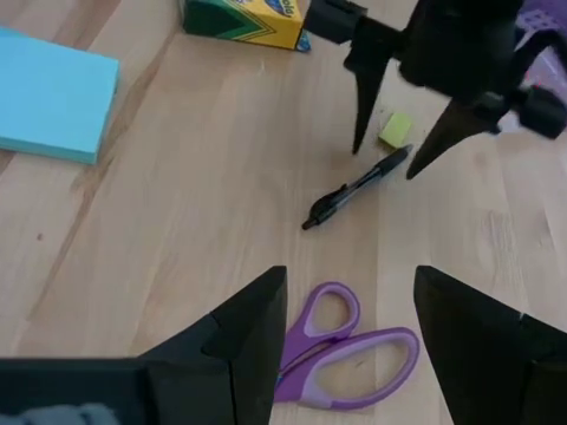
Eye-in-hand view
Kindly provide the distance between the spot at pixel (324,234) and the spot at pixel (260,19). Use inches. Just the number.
7.5
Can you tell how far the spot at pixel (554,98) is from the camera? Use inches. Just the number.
9.1
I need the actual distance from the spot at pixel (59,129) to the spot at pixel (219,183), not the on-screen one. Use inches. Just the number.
3.8
